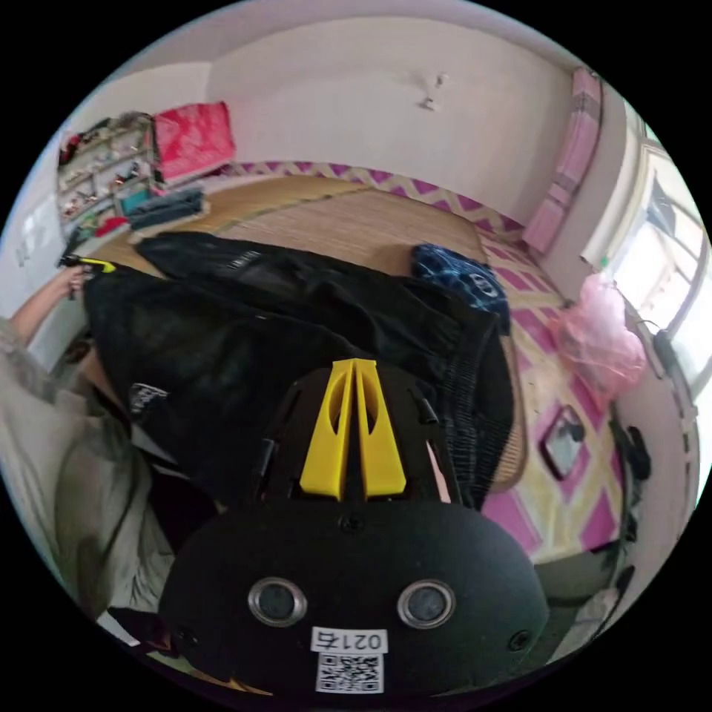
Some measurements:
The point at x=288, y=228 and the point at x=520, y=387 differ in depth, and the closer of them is the point at x=520, y=387.
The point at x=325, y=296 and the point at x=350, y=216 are 787 mm apart.
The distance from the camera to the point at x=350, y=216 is 896 mm.
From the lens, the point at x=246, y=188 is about 1282 mm away.
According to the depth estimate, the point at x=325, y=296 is 380 mm from the camera.
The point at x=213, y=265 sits 437 mm from the camera.
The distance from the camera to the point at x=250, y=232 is 633 mm.
